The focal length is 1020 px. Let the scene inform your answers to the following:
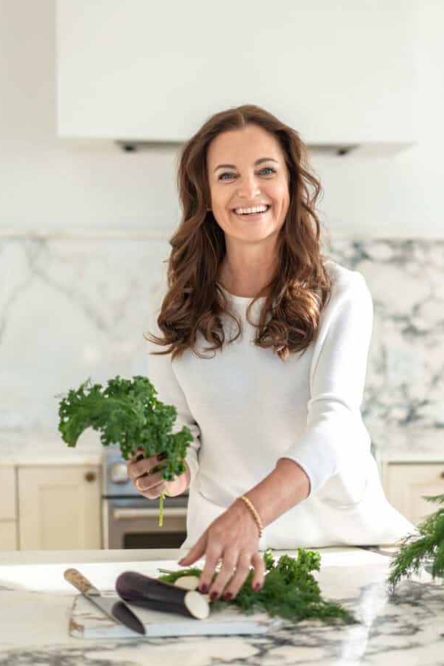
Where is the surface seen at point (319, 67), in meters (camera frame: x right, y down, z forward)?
(0.31, -0.84, 3.23)

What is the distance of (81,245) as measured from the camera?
12.1 feet

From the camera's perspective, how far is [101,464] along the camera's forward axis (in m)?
3.20

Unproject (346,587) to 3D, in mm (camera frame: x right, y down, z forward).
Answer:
(186, 379, 1515)

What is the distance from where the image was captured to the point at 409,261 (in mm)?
3784

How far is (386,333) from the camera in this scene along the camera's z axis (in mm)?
3785

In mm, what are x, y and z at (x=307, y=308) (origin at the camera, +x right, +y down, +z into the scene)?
(158, -45, 1884)

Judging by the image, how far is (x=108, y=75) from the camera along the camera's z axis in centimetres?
318

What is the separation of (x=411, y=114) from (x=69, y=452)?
1.54 meters

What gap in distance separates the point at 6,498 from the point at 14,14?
5.65 feet

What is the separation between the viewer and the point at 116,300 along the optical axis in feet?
12.2

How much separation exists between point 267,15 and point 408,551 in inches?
85.1

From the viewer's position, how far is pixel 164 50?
3.18 metres

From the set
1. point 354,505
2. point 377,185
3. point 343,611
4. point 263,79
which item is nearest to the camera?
point 343,611

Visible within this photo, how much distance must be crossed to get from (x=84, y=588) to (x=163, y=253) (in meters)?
2.40

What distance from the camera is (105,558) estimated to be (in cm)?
172

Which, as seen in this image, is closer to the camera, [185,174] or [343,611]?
[343,611]

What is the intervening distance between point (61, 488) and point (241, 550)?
6.35 ft

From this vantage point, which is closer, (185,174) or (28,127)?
(185,174)

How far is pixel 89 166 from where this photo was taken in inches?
146

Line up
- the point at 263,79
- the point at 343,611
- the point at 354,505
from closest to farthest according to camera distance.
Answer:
the point at 343,611
the point at 354,505
the point at 263,79

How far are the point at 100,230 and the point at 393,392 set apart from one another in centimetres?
123
